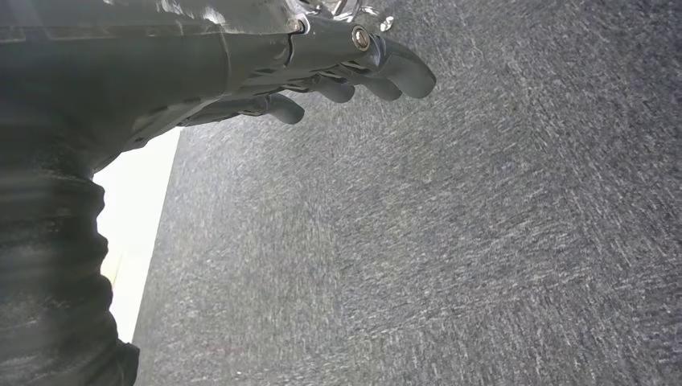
Distance of point (x=384, y=141) from the lens? Don't use digits.
Answer:
thirty-three inches
Report the depth value at point (x=206, y=176). Don't use digits.
Answer:
fifty-six inches
Report the depth value at point (x=416, y=154). Don't use digits.
Answer:
thirty inches
I'd like the distance from the camera to point (x=424, y=370). Don't use digits.
Answer:
twenty-four inches
What's the z-distance of point (x=661, y=170) from the camera? Don't use digits.
Answer:
nineteen inches
